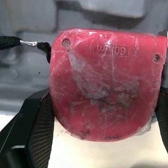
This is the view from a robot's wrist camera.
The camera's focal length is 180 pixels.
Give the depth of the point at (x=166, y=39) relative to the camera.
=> 0.081 m.
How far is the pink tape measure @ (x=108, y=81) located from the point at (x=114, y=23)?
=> 0.035 m.
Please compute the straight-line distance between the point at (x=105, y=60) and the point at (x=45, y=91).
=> 0.035 m.
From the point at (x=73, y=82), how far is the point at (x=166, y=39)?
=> 0.049 m.
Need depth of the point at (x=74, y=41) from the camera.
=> 0.081 m.
